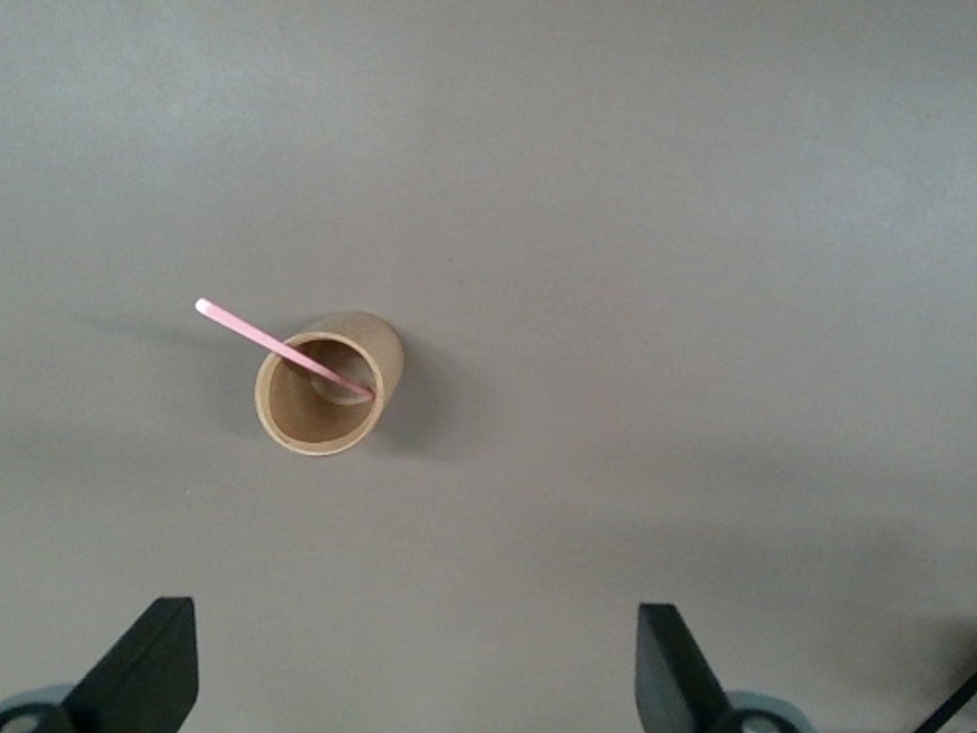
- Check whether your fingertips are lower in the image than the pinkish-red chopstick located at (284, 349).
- Yes.
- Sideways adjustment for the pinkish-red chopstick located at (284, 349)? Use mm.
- That's 101 mm left.
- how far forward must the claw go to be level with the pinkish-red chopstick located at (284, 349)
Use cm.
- About 30 cm along the axis.
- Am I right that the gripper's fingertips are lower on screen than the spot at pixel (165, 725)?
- No.
